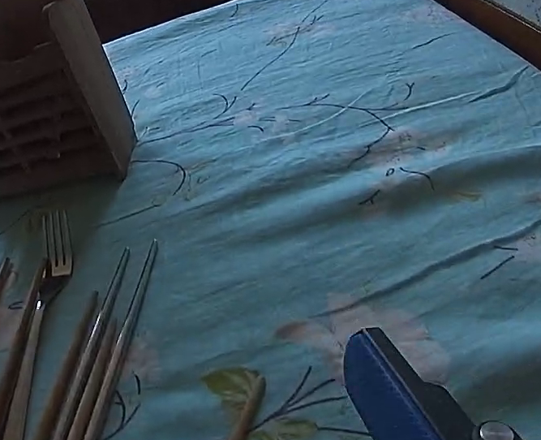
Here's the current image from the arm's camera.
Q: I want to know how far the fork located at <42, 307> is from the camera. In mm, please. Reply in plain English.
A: Roughly 264 mm from the viewpoint.
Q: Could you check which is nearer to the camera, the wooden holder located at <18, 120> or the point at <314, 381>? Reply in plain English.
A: The point at <314, 381>, by the look of it.
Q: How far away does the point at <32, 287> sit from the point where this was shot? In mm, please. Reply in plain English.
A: That's 273 mm.
